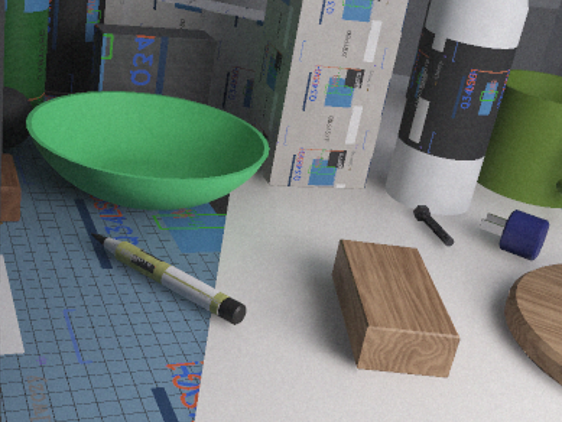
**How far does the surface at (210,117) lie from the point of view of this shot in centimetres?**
57.7

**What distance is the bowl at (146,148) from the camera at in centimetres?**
57.1

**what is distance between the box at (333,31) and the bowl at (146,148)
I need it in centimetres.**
14.7

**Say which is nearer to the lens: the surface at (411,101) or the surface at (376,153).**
surface at (411,101)

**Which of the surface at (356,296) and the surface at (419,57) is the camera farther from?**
surface at (419,57)

